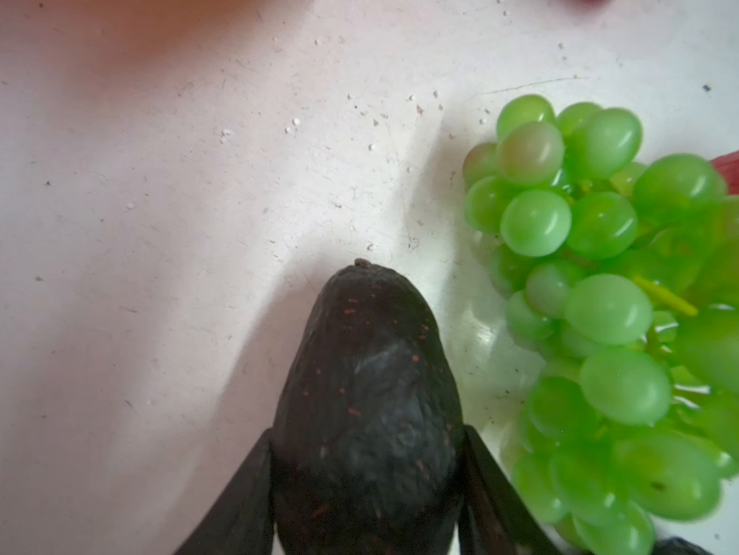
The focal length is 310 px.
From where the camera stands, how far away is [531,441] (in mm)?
106

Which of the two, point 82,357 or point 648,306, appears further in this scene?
point 82,357

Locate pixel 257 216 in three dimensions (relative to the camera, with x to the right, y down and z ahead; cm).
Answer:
(-4.6, -2.3, 12.5)

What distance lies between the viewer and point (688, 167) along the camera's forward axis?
93 millimetres

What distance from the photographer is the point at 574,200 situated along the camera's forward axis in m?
0.098

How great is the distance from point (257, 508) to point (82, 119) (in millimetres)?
149

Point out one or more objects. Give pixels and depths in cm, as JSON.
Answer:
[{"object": "grapes", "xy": [633, 336], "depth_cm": 8.2}]

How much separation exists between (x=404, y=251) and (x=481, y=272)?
3.4 centimetres

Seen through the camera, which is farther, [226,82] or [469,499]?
[226,82]

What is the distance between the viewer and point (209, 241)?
0.123 m

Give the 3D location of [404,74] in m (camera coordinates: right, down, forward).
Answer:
(0.015, -0.082, 0.133)

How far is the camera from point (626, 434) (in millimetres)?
81

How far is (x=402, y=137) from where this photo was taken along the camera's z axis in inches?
5.19

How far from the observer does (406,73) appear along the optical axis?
0.437 ft

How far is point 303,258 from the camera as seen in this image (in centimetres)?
12.7

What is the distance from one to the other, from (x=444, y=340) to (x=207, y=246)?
0.342 feet

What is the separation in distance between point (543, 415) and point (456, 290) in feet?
0.170

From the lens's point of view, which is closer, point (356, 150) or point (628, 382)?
point (628, 382)
